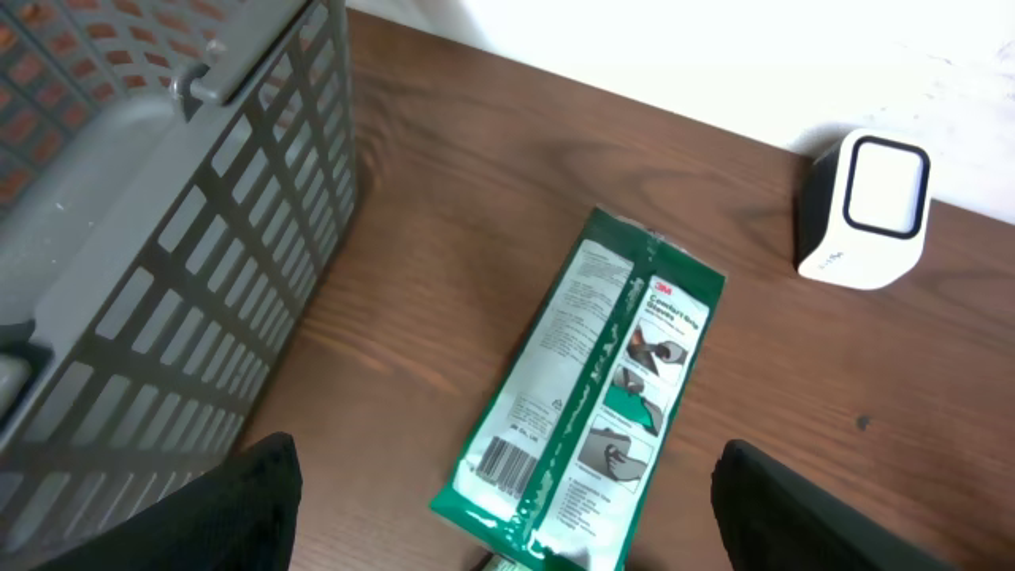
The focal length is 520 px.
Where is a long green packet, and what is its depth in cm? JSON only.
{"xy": [587, 395], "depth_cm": 39.9}
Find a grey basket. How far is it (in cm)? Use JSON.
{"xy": [159, 206], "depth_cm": 15.5}
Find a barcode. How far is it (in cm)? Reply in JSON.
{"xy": [508, 460], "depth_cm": 36.5}
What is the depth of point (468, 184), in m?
0.48
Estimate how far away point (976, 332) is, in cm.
48.9
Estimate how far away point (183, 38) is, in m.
0.39
